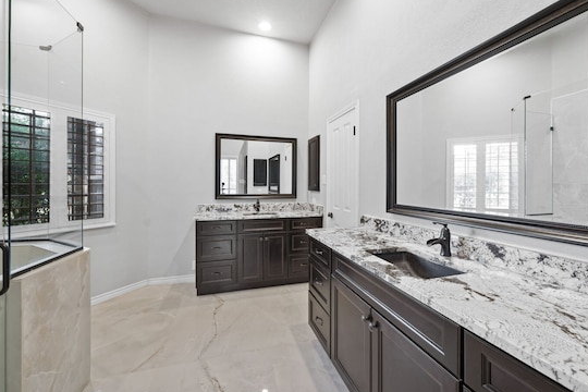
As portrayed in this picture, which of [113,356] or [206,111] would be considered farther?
[206,111]

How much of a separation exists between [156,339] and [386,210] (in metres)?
2.28

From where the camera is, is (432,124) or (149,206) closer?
(432,124)

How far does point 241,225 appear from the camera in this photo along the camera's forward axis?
334cm

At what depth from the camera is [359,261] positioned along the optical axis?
56.7 inches

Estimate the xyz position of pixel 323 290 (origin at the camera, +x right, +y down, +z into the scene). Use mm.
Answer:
(232, 711, 2036)

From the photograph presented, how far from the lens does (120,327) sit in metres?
2.57

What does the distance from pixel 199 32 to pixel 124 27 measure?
913 mm

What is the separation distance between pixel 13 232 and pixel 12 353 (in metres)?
0.66

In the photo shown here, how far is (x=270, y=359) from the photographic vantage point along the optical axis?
2.08 metres

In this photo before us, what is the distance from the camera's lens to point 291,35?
12.6 ft

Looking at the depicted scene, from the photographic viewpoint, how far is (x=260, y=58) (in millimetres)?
3875

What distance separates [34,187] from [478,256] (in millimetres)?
2918

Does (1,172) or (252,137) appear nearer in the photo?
(1,172)

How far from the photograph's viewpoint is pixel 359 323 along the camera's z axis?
1.51 meters

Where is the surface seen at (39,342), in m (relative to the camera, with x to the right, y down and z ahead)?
(-1.30, 0.74, 1.41)

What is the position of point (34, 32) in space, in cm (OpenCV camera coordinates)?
(-209, -133, 208)

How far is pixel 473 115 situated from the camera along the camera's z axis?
58.0 inches

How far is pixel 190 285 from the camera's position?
3596 mm

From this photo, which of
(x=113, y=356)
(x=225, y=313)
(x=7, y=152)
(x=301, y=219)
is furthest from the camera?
(x=301, y=219)

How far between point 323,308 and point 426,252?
0.89 m

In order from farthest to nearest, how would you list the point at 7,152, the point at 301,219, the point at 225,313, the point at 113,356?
the point at 301,219, the point at 225,313, the point at 113,356, the point at 7,152

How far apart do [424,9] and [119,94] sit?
3374 millimetres
